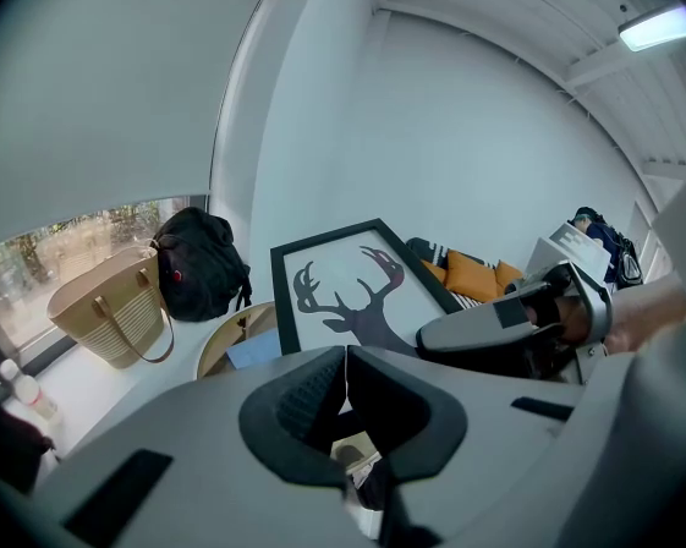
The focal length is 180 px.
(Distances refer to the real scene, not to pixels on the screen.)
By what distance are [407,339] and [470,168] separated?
1875mm

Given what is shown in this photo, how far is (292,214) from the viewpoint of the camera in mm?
1057

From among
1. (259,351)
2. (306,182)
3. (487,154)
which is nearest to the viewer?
(259,351)

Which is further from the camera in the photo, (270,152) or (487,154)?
(487,154)

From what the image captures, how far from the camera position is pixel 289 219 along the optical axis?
3.384 feet

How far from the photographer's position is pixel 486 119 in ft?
3.538

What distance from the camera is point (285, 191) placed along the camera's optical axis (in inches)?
34.57

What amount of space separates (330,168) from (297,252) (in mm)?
1440

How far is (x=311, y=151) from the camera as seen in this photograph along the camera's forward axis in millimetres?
965

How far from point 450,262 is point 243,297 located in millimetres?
1623

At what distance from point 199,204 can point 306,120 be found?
26.37 inches

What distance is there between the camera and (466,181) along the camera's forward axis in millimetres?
1363

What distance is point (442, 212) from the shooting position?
152.4 cm

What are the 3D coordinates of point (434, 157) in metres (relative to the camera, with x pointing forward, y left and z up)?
(1.326, -0.802, 1.008)

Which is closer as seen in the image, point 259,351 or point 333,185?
point 259,351

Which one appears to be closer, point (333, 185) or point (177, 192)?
point (177, 192)

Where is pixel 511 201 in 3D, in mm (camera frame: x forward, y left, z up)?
(1340, -1653, 679)

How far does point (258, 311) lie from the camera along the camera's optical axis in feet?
2.297

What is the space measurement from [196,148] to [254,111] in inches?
10.41

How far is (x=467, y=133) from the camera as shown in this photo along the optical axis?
1178 millimetres

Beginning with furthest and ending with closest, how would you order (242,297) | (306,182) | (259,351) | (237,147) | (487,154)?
(487,154)
(306,182)
(242,297)
(237,147)
(259,351)

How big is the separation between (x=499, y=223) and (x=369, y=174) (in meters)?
1.369

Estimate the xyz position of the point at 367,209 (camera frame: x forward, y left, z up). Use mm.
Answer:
(1628, -225, 591)
